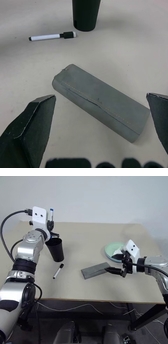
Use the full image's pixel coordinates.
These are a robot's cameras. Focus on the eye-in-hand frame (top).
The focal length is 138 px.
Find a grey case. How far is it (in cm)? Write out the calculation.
Position in the image: (100, 102)
Opposite edges: (57, 74), (143, 128)
Apparent size = sqrt((143 - 57)^2 + (128 - 74)^2) = 102 px
Real size ≈ 15.9 cm
Depth = focal length * real size / apparent size = 138 * 15.9 / 102 = 21.5 cm
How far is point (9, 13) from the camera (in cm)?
37.5
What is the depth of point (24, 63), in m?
0.272
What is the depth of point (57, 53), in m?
0.292
